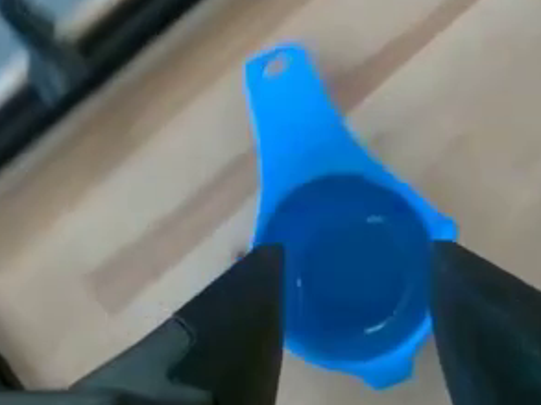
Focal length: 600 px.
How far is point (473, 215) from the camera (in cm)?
26.9
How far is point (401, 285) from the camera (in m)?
0.237
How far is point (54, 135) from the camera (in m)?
0.300
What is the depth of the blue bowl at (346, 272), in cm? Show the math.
Real size: about 6.9 cm
Edge pixels: (256, 220), (436, 210)
Apparent size = sqrt((436 - 256)^2 + (220 - 210)^2) = 180 px
Distance = focal length * real size / apparent size = 600 * 6.9 / 180 = 23.0 cm
